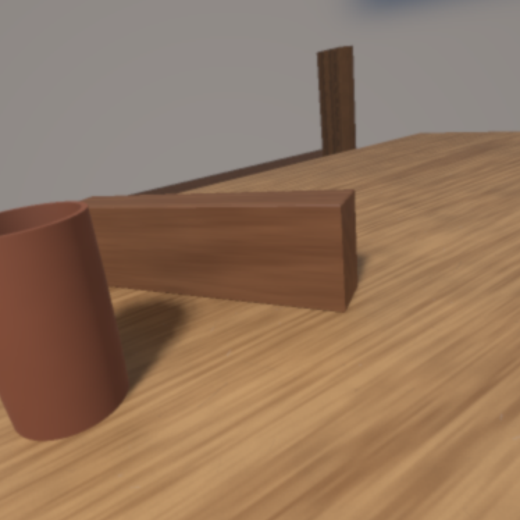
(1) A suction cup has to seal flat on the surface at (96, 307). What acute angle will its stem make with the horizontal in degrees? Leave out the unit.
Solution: 1
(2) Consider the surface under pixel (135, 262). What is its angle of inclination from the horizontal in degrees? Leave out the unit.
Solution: 90
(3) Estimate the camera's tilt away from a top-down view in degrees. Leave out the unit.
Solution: 69
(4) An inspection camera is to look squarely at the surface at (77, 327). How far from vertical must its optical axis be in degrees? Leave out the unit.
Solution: 89
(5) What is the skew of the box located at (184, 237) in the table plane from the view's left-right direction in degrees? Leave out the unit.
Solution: 23
